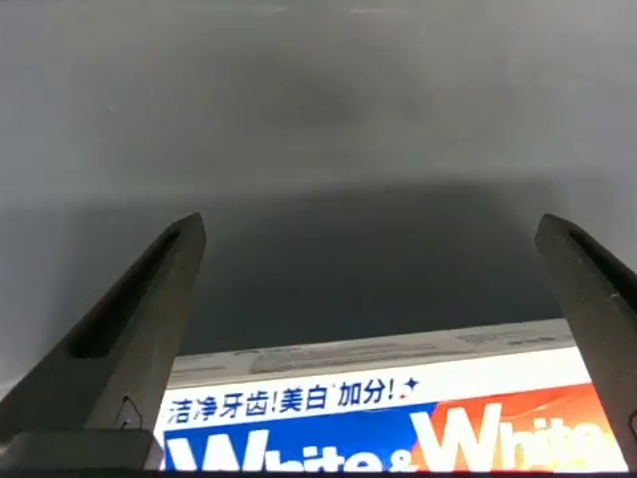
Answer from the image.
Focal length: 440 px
Query: Please tell me the depth of pixel (483, 255) as seen from the camera. Tell me briefly.
Result: Looks like 16.6cm.
Query: Between pixel (328, 190) and pixel (380, 198), how far is it? Tell me briefly.
Result: Somewhere around 2.0cm.
Query: does pixel (571, 142) exceed 11cm in distance from the camera
Result: Yes
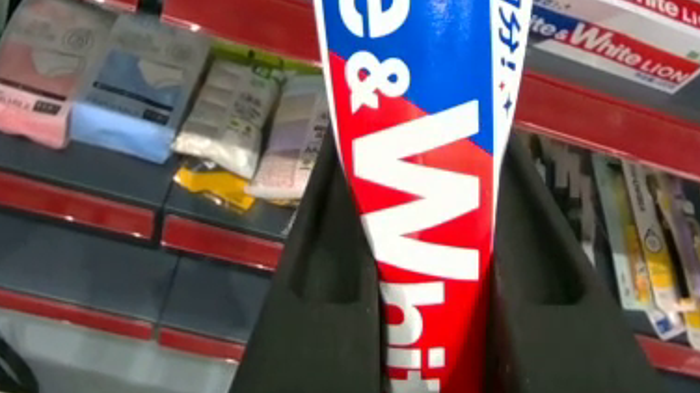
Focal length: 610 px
Query: Please tell me the depth of pixel (90, 21) as seen from the camera. Tell me briefly.
Result: Looks like 75.0cm.
Query: Between pixel (133, 84) and pixel (90, 21), how far is it? Tell me briefly.
Result: Somewhere around 10.6cm.
Query: does pixel (185, 367) exceed 170cm in distance from the camera
Result: No
